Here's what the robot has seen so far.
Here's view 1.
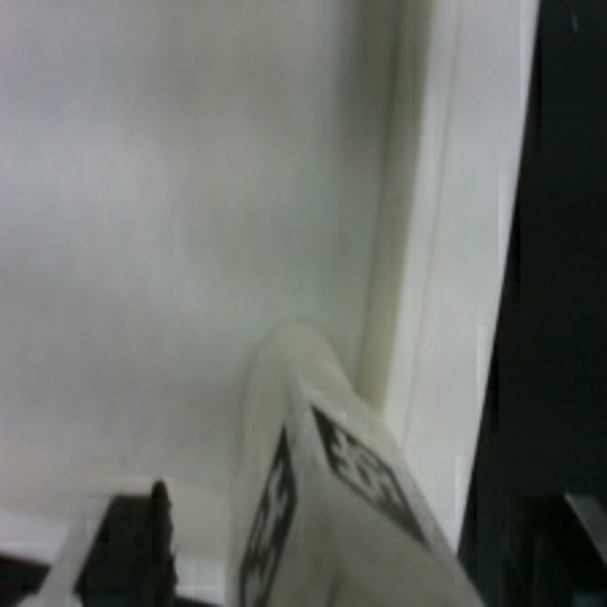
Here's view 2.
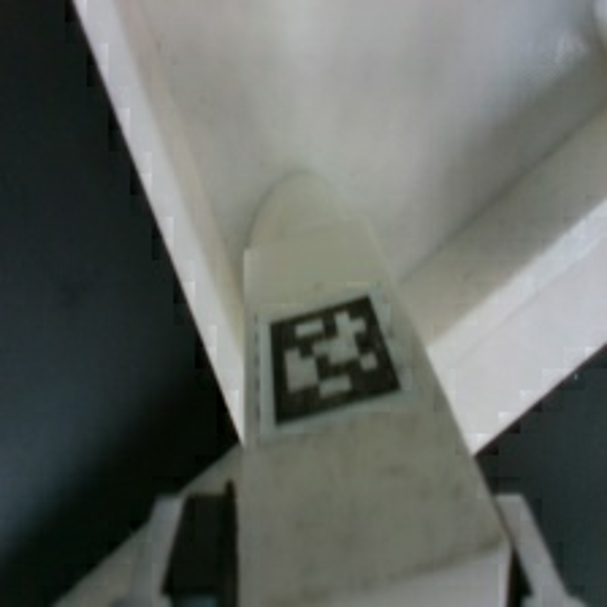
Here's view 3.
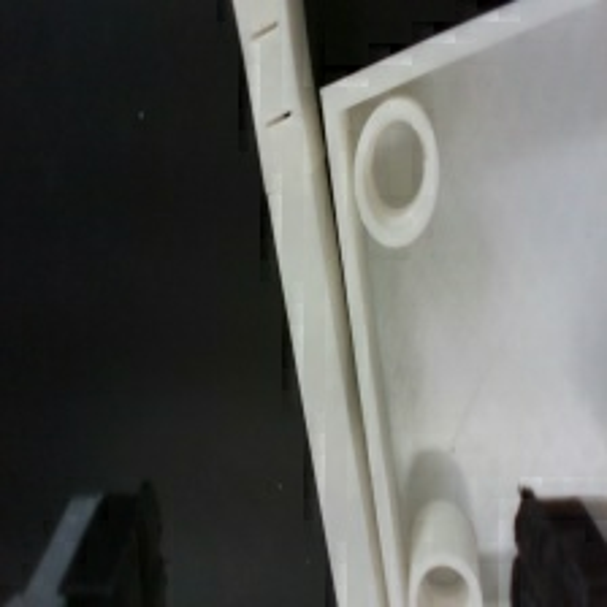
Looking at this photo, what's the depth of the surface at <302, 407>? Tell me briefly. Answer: Roughly 9.0 in.
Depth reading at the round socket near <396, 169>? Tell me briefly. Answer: It's roughly 7.5 in from the lens.
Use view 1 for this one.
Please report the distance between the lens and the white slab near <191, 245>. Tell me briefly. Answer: 5.0 in.
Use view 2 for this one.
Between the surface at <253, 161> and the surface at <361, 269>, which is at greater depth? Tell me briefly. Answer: The surface at <253, 161>.
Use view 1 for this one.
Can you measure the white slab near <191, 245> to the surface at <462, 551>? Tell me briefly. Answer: roughly 4.4 in
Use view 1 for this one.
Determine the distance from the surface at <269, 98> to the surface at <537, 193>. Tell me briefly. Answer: My estimate is 3.6 in.
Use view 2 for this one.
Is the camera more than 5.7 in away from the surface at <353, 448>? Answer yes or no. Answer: No
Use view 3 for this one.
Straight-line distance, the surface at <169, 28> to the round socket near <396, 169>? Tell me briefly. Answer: They're about 4.6 in apart.
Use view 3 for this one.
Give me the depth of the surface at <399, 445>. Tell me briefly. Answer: It's about 8.5 in away.
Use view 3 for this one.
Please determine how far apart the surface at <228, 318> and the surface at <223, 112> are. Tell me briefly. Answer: Somewhere around 2.4 in.
